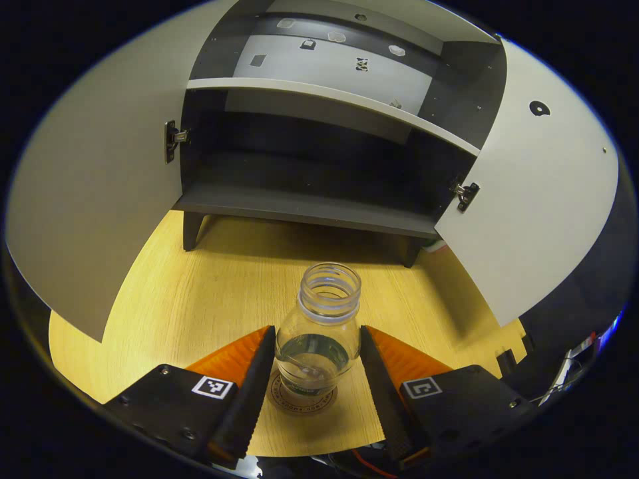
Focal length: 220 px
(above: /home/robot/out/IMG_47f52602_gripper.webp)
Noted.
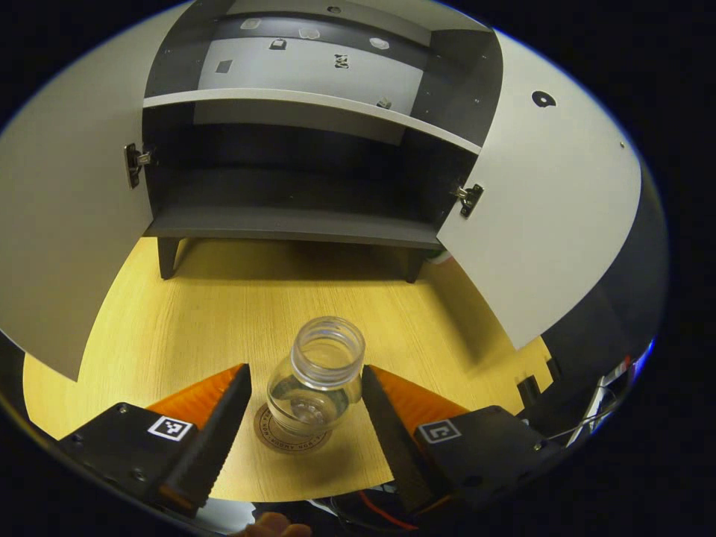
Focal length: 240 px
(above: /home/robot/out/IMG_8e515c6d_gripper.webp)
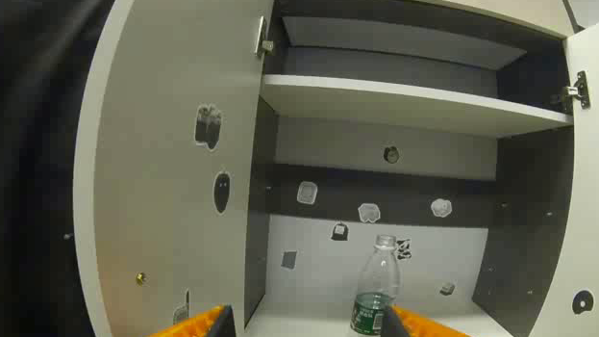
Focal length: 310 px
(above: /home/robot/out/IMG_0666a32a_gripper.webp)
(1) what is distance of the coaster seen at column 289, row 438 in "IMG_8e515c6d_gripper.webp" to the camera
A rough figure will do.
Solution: about 0.18 metres
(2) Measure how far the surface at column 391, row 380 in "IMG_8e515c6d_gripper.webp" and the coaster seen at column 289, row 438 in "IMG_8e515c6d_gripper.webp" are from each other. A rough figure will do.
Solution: about 0.15 metres
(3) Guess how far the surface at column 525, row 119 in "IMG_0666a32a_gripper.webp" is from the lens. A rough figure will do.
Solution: about 0.37 metres
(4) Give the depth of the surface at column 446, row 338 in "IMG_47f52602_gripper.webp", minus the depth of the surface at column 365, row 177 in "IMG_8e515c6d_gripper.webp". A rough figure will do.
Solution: -0.21 metres
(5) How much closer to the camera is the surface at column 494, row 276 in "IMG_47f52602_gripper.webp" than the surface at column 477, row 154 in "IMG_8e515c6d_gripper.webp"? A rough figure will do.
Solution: 0.06 metres
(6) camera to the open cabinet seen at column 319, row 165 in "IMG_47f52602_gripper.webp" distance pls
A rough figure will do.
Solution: about 0.45 metres
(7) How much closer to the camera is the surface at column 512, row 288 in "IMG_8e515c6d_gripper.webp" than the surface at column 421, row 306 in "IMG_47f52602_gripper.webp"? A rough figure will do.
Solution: 0.10 metres
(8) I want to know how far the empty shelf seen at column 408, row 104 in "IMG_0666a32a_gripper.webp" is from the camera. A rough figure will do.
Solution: about 0.42 metres
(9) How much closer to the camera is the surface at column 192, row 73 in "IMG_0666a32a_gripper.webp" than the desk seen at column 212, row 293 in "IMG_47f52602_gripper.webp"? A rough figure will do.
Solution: 0.10 metres
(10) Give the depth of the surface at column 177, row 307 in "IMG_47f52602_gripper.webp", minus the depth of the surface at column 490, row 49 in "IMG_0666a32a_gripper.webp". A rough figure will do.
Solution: -0.22 metres
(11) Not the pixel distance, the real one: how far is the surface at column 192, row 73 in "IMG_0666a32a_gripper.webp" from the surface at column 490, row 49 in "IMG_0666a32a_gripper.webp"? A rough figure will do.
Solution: about 0.56 metres
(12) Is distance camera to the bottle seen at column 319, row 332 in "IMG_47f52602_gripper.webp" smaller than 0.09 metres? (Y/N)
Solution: N
